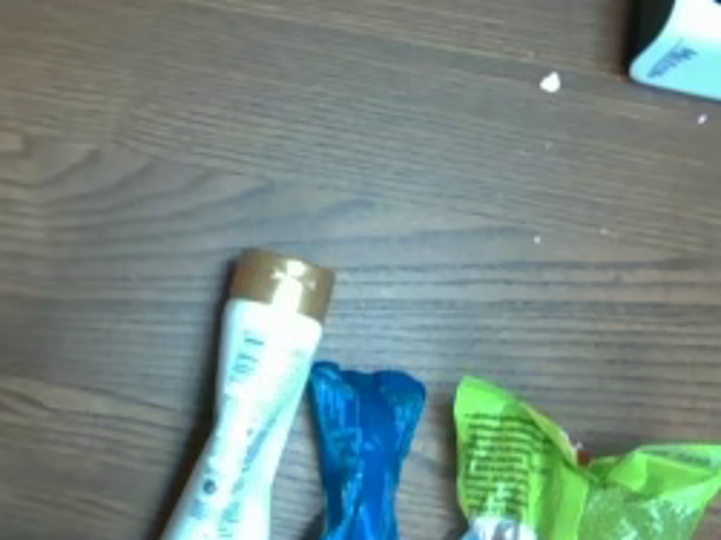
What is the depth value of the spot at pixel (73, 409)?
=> 45.3 cm.
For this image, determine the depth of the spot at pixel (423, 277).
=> 50.2 cm.
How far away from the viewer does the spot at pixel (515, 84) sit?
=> 52.9 cm.
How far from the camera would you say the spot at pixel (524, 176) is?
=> 52.3 cm.
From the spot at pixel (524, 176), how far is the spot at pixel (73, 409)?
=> 26.9 cm.
